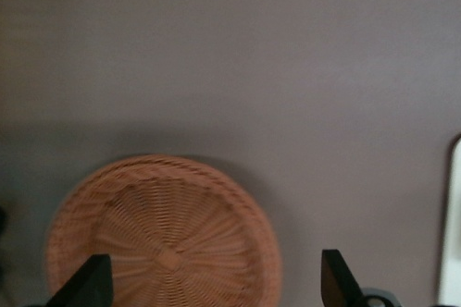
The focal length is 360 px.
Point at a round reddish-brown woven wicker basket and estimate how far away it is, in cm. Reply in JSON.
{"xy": [190, 241], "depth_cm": 47.6}
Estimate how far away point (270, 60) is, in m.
0.460
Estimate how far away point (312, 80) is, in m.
0.461
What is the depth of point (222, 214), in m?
0.467
